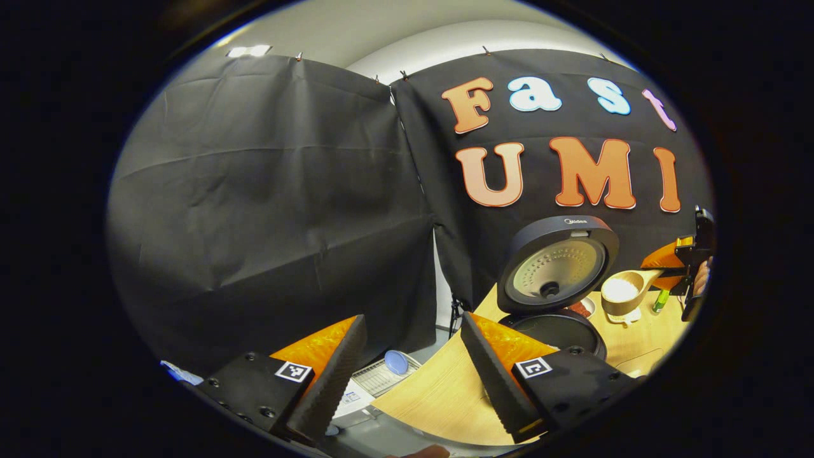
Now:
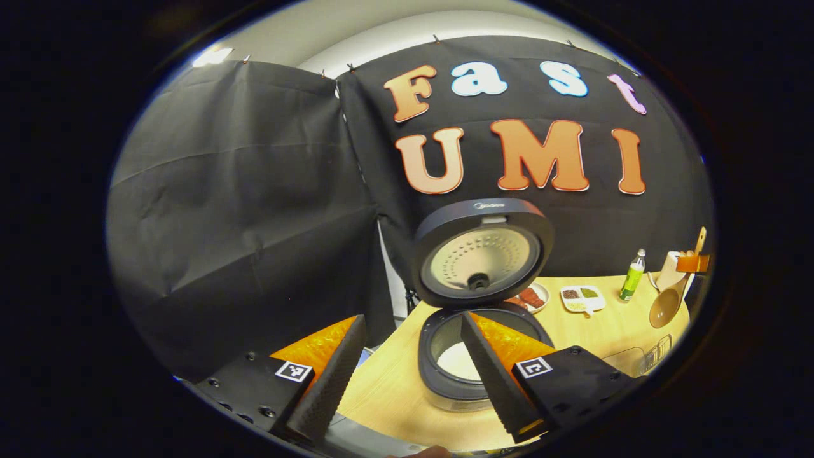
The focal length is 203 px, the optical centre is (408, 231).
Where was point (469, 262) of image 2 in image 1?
[546, 271]
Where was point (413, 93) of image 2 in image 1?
[472, 105]
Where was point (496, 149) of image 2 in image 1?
[555, 165]
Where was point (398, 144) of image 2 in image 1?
[458, 155]
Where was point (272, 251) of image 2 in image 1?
[335, 253]
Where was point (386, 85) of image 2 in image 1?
[444, 95]
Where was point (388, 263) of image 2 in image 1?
[439, 271]
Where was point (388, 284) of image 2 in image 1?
[435, 293]
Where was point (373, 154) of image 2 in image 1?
[431, 164]
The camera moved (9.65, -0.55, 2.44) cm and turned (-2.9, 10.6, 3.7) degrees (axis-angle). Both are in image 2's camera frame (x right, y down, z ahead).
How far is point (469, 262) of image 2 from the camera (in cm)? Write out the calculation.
Same point in image 1: (546, 271)
Lens distortion: too large to triangulate
Depth ≈ 32.0 cm
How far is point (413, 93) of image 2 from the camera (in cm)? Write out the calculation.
Same point in image 1: (472, 105)
Lens distortion: too large to triangulate
Depth ≈ 74.7 cm
